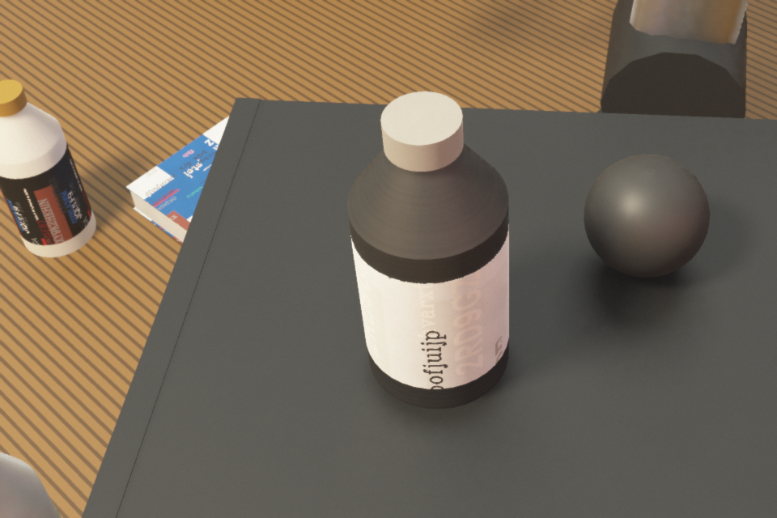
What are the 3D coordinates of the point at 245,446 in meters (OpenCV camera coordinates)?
(-0.062, 0.081, 0.501)

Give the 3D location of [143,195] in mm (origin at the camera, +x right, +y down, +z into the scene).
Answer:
(-212, -55, 1009)

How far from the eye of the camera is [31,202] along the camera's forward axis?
95.6 cm

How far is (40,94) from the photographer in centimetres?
116.2

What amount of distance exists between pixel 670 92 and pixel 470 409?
18.03 inches

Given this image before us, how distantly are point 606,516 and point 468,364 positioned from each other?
0.083 meters

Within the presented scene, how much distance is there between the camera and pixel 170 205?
997mm

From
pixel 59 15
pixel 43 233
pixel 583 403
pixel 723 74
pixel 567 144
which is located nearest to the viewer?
pixel 583 403

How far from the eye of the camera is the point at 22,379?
0.916m

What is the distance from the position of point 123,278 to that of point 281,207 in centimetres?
42.0

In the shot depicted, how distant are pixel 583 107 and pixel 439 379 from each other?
2.117ft

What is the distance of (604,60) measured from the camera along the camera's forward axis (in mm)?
1130

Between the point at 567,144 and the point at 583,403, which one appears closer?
the point at 583,403

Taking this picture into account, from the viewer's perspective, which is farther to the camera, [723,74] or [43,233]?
[43,233]

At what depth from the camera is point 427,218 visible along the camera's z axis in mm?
432

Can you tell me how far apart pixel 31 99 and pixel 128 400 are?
0.713 meters

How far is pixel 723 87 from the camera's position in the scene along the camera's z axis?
2.848 feet

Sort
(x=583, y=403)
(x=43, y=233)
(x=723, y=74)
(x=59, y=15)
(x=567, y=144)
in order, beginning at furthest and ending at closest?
(x=59, y=15)
(x=43, y=233)
(x=723, y=74)
(x=567, y=144)
(x=583, y=403)

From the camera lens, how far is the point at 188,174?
102.3 cm

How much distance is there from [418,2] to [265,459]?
809mm

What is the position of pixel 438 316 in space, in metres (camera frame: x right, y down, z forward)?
(0.020, 0.023, 0.460)

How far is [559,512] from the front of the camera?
46.8cm

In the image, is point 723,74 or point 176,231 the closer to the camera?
point 723,74
